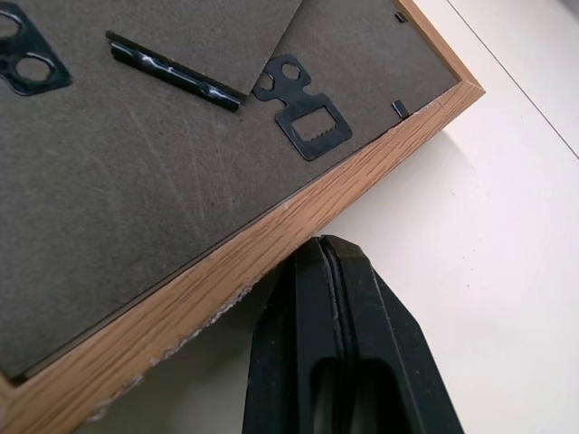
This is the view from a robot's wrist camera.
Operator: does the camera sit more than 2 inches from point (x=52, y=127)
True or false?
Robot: true
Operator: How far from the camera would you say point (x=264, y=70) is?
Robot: 4.0 inches
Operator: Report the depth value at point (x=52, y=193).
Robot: 2.6 inches
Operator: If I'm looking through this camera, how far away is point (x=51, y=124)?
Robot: 2.7 inches
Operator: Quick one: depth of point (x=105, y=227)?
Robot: 2.6 inches
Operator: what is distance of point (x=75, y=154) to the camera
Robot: 2.7 inches
